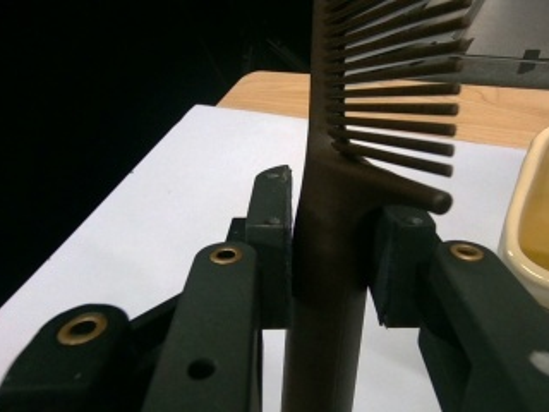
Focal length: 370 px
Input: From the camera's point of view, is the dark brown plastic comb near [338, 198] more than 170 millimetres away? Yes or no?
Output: no
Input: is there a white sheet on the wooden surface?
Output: Yes, a white sheet is lying on the wood.
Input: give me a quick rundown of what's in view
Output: A dark gripper is holding a brown comb upright by its handle, with the teeth pointing right. Behind it is a white sheet on a light wood surface, and part of a cream-colored container shows at the right edge. The upper left of the background is nearly black.
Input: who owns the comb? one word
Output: Unknown
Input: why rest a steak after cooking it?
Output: Resting lets the juices settle so less runs out when you cut it.
